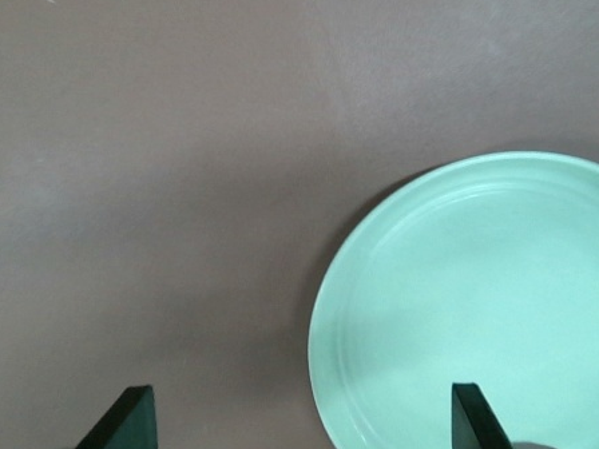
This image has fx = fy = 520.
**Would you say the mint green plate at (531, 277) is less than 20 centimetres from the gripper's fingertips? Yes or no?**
Yes.

